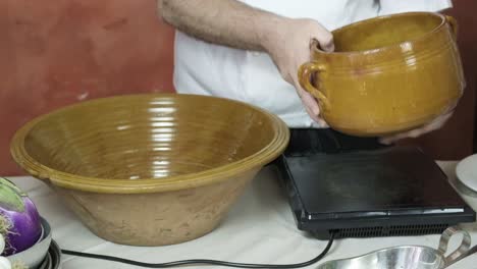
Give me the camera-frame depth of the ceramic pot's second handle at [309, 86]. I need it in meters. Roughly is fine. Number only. 1.7
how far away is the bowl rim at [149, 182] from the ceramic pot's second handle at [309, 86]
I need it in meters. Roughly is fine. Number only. 0.3
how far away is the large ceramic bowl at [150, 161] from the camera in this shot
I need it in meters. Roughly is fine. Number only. 2.0
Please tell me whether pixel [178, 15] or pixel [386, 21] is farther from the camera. pixel [178, 15]
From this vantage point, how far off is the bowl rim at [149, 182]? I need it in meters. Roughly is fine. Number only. 1.7
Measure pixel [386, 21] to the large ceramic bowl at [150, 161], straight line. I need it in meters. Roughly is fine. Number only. 0.5
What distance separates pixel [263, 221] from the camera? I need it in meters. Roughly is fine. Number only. 1.9
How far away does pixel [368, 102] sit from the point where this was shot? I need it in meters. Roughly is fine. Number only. 1.7
